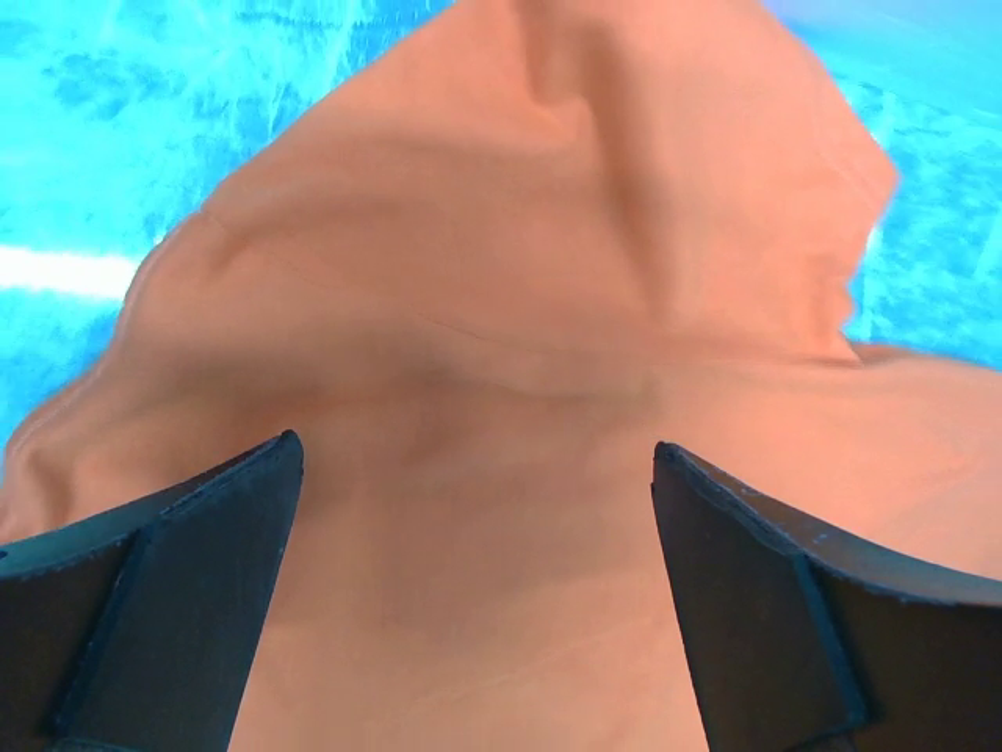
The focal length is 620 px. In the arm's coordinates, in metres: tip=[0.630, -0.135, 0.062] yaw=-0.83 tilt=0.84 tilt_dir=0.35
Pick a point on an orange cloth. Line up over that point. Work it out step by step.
Orange cloth: at (558, 243)
Going straight down, the gripper lands at: (433, 425)
Gap right in the image ~ 0.039 m
Gap up in the image ~ 0.054 m
Image right, in the arm's axes = (cos(yaw), sin(yaw)) = (cos(-0.83), sin(-0.83)) = (0.675, -0.738)
Image up, in the arm's axes = (-sin(yaw), cos(yaw)) = (0.738, 0.675)
Move = gap right * image right + gap up * image up = 0.039 * (0.675, -0.738) + 0.054 * (0.738, 0.675) = (0.066, 0.008) m
Goal = tip + move = (0.630, -0.135) + (0.066, 0.008) = (0.696, -0.127) m
Distance to move = sqrt(0.066**2 + 0.008**2) = 0.066 m
Already lined up (within 0.02 m)? 0.066 >= 0.02, so no
